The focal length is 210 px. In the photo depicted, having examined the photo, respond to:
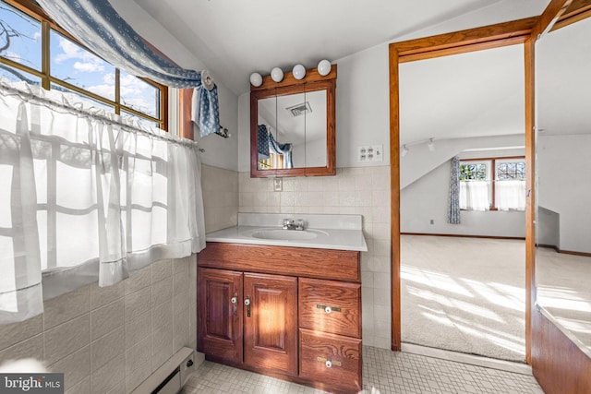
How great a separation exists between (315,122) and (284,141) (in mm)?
290

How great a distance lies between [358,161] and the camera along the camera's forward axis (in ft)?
5.49

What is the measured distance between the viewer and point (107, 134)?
872 millimetres

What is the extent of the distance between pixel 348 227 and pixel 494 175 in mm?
4781

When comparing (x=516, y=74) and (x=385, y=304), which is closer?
(x=385, y=304)

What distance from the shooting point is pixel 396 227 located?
1609 mm

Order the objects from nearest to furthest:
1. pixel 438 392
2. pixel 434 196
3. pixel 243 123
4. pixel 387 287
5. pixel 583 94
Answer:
pixel 583 94 < pixel 438 392 < pixel 387 287 < pixel 243 123 < pixel 434 196

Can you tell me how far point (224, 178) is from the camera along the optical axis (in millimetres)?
1760

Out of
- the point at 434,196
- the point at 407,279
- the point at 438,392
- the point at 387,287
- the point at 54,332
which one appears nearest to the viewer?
the point at 54,332

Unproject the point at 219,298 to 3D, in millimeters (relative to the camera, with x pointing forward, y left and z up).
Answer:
(1390, 495, -660)

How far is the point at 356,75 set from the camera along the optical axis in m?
1.67

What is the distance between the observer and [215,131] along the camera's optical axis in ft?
4.54

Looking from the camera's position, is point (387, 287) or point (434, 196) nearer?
point (387, 287)

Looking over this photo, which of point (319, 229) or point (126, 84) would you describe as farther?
point (319, 229)

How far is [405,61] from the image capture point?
166 centimetres

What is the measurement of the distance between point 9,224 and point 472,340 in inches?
103

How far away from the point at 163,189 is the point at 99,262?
0.43m

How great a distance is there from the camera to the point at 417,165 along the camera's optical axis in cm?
485

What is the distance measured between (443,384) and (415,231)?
4609 mm

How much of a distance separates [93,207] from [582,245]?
2.22m

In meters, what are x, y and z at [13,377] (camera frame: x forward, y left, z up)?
(0.66, 0.87, -0.56)

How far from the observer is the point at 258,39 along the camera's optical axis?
4.68ft

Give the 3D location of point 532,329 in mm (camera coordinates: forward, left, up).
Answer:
(1369, -1517, -852)
